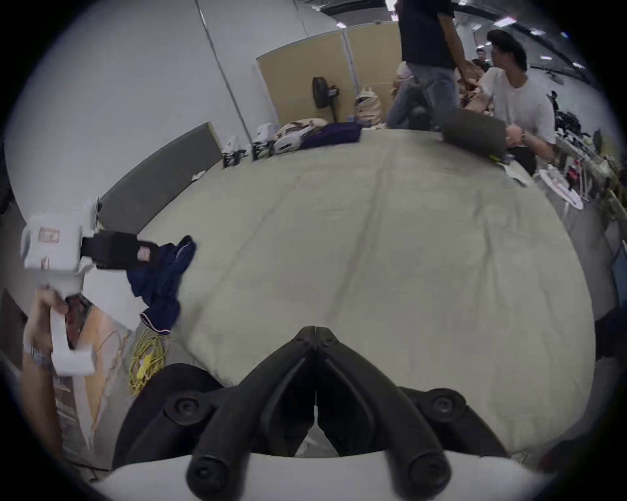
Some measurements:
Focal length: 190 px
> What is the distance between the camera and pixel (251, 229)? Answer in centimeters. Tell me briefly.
The picture puts pixel (251, 229) at a depth of 46.0 cm.
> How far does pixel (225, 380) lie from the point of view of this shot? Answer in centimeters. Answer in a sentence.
From the viewpoint of this photo, pixel (225, 380) is 21.8 cm away.
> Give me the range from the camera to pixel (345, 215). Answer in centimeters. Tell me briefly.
The camera is separated from pixel (345, 215) by 39.4 cm.
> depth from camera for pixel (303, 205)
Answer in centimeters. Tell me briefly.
Pixel (303, 205) lies at roughly 46.3 cm from the camera.
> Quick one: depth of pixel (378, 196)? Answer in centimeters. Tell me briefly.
In camera coordinates, pixel (378, 196) has a depth of 41.2 cm.
